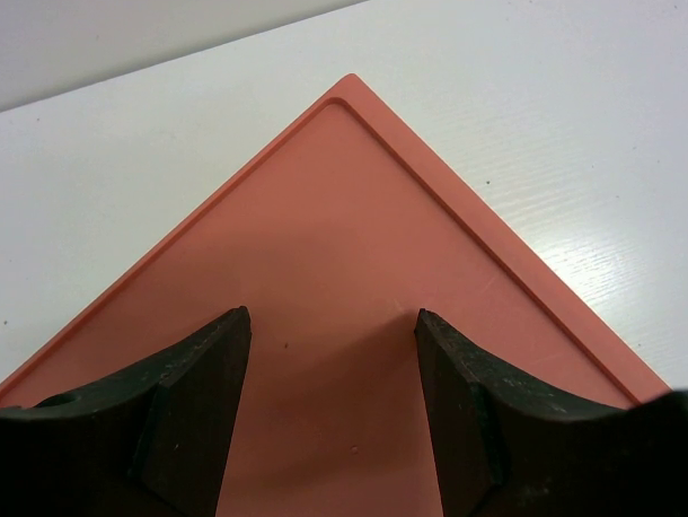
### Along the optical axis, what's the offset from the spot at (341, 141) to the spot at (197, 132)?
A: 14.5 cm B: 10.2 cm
A: 14.5 cm

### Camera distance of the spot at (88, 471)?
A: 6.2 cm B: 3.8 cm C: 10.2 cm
A: 6.2 cm

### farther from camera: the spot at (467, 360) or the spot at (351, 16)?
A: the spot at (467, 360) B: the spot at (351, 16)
B: the spot at (351, 16)

